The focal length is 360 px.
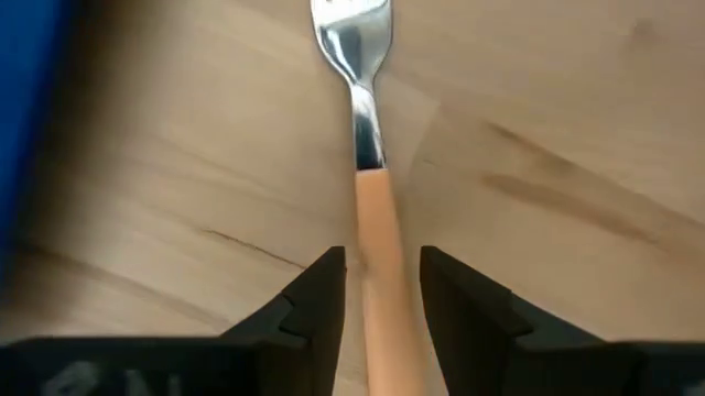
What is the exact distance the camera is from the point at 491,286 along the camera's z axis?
0.076 meters

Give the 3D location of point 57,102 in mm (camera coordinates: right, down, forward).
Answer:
(-89, -28, 105)

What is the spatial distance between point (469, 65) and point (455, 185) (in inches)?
1.48

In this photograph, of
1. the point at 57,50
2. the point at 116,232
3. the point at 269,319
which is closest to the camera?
the point at 269,319

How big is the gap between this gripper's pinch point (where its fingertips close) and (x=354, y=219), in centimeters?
1.7

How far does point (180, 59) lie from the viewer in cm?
10.6

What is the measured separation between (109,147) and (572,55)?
14.8 centimetres

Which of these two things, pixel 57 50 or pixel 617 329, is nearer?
pixel 57 50

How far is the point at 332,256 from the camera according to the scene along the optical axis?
0.093 metres

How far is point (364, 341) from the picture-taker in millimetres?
124

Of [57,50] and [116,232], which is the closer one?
[57,50]

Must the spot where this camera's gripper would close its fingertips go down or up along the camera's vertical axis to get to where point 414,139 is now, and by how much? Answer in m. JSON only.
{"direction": "up", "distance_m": 0.037}

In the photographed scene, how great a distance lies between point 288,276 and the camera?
0.119 meters

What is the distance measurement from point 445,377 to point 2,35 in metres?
0.133

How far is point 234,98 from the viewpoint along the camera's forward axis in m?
0.109

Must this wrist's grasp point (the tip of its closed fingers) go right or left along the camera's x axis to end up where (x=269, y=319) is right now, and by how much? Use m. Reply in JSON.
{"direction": "left", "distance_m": 0.025}

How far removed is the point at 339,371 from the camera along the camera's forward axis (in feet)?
0.411

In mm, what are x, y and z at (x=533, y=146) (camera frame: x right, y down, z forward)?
(58, -17, 114)

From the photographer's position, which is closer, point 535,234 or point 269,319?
point 269,319

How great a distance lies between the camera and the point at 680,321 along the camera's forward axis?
5.01 inches

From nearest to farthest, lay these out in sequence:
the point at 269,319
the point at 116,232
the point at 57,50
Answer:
1. the point at 269,319
2. the point at 57,50
3. the point at 116,232

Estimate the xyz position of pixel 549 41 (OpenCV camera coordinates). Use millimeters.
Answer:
(61, -49, 109)

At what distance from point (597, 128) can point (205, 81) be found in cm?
12.5

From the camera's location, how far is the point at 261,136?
11.1 cm

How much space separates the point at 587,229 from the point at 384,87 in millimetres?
84

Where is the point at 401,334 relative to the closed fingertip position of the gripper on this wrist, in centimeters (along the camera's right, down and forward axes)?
(0.4, 2.4, 0.0)

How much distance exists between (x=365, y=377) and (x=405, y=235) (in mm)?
54
